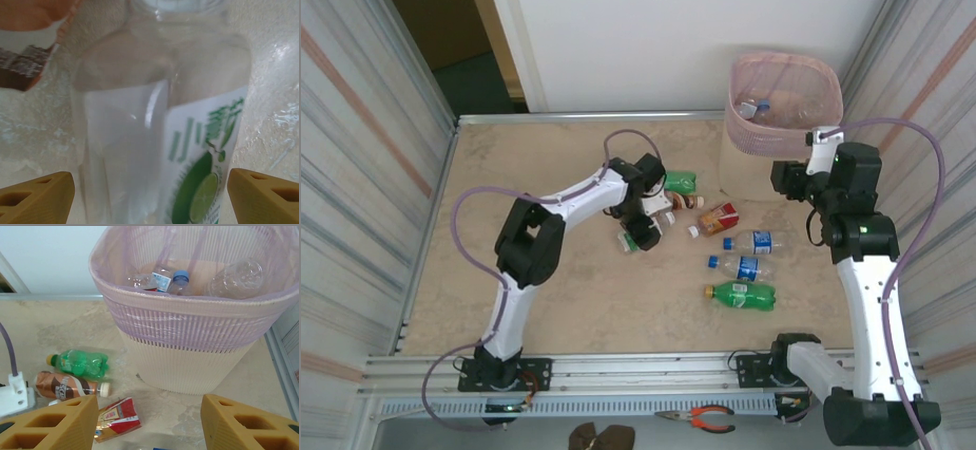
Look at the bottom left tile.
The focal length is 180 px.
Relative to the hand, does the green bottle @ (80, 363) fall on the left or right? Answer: Going by the photo, left.
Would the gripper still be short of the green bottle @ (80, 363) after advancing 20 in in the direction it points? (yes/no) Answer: no
